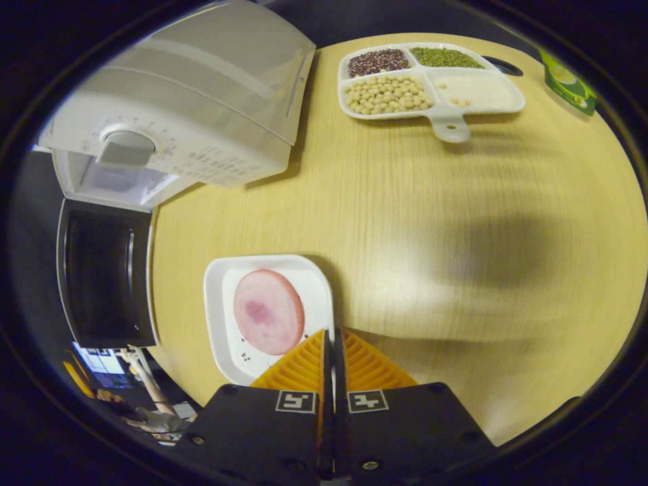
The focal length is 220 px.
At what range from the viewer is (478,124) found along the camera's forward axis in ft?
0.338

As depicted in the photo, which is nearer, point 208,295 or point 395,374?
point 395,374

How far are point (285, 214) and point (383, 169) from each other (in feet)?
0.294

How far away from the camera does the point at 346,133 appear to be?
0.516 ft

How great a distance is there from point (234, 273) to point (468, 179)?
0.215 metres

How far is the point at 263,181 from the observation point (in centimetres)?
19.9

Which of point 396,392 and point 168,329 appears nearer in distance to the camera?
point 396,392

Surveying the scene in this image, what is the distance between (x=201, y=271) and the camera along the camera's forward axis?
24.3 centimetres

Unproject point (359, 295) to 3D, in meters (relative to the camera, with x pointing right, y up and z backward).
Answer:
(0.024, -0.040, -0.140)

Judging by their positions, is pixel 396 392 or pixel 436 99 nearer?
pixel 396 392

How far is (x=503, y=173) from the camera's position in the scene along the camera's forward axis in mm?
96

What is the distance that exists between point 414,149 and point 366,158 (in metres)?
0.036

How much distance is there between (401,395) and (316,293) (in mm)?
104

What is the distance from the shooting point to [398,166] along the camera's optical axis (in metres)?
0.134

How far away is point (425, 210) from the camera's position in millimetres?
124

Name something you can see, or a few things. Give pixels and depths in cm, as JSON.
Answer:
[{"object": "ham slice", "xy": [267, 320], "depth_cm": 16.6}, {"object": "tabletop", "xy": [466, 223], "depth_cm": 11.0}]

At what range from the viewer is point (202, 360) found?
244 millimetres

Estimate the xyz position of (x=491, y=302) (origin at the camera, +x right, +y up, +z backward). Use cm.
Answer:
(10.0, -4.0, -9.6)
